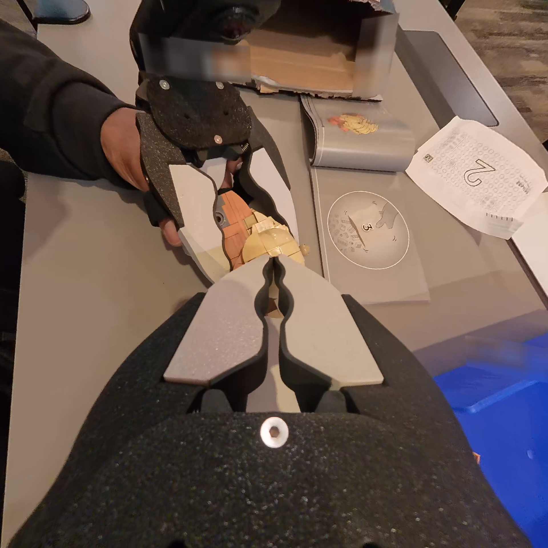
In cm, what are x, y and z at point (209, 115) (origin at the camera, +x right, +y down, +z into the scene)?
(-4.5, -11.1, 16.0)

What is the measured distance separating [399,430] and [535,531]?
12.75 inches

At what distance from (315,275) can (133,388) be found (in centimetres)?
8.0

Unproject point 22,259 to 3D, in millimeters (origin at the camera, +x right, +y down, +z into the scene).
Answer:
(-242, -14, 221)

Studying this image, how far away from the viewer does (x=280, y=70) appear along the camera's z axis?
360mm

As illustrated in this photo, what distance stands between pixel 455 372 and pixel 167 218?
0.303 m

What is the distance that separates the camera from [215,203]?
16.3 centimetres

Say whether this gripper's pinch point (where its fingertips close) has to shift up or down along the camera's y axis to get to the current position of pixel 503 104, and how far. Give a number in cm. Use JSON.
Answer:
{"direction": "up", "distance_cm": 30.0}

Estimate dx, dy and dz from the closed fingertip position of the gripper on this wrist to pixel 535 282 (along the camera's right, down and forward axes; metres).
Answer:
(0.342, 0.021, 0.157)

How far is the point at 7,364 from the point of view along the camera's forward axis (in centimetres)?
19.6

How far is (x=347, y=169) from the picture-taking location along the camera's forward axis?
310mm

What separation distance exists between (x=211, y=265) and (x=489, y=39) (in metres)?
3.742

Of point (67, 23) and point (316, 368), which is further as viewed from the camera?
point (67, 23)

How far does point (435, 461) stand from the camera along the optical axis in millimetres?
49

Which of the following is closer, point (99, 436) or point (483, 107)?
point (99, 436)

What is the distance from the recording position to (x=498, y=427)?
0.762ft

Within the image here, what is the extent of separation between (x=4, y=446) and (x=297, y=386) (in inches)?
10.35

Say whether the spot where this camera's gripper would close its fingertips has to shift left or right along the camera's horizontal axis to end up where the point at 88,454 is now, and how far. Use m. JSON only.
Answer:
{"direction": "left", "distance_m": 0.039}

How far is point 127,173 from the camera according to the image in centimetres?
18.5

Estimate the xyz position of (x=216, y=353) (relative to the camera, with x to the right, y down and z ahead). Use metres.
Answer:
(-0.018, 0.024, 0.071)

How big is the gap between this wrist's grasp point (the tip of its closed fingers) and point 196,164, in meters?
0.090

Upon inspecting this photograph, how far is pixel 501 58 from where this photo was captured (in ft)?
7.050

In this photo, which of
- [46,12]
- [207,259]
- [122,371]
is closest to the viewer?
[122,371]

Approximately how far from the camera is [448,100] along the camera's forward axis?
0.400 meters

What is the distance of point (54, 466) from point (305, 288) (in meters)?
0.243

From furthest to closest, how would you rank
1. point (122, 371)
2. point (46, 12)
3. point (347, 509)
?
point (46, 12) → point (122, 371) → point (347, 509)

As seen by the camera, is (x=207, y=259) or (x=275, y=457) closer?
(x=275, y=457)
